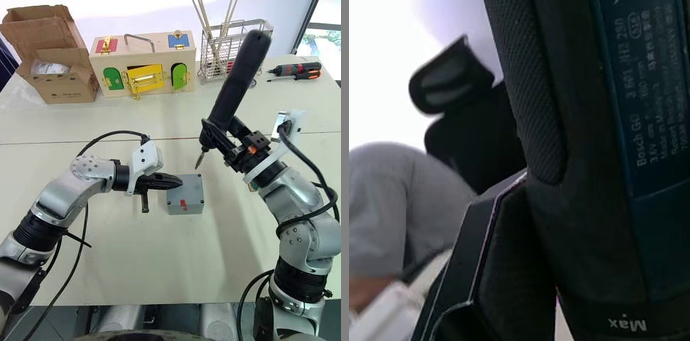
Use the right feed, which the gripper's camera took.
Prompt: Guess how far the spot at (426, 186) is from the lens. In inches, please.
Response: 40.8

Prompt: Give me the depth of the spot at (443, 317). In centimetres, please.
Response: 6.4

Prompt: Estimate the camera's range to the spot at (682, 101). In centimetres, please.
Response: 6.5

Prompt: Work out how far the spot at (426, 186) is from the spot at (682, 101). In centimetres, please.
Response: 99.8

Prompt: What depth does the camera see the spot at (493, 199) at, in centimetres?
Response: 8.2

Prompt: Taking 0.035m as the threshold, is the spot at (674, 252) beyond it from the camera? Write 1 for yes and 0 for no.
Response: 1

